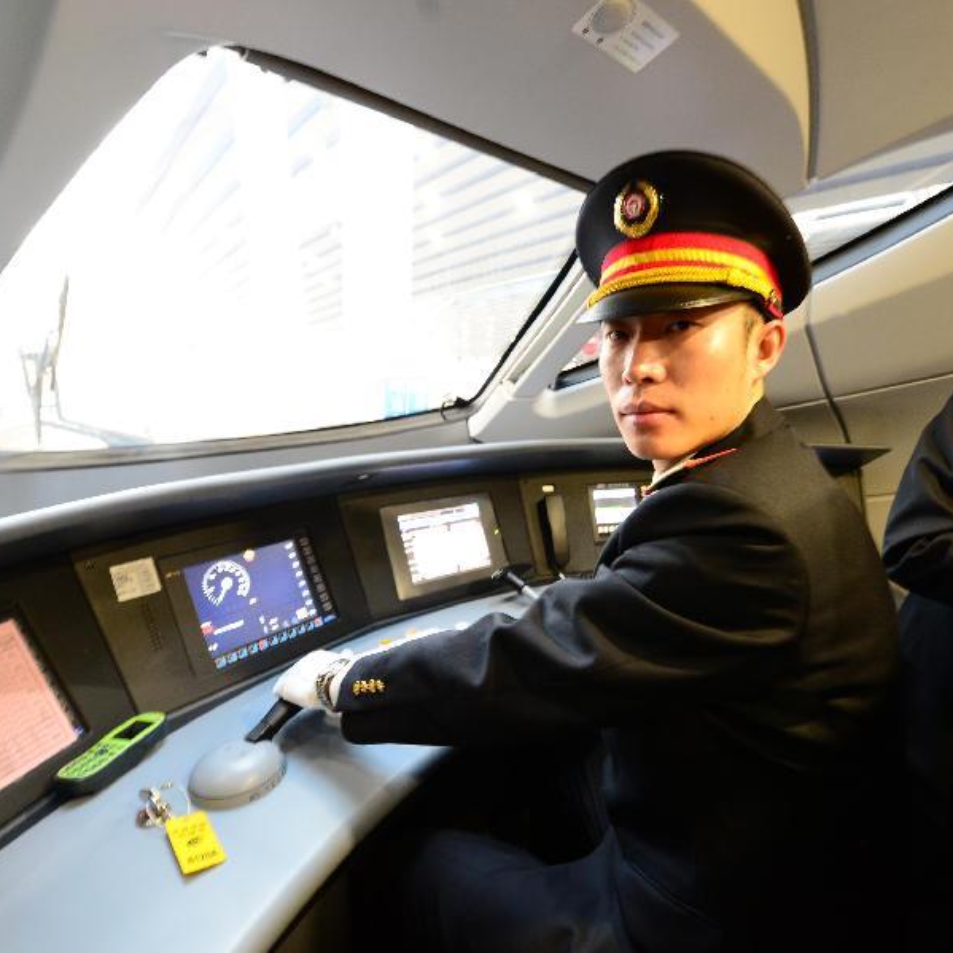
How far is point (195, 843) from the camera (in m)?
0.746
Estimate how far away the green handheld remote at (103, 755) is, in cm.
89.9
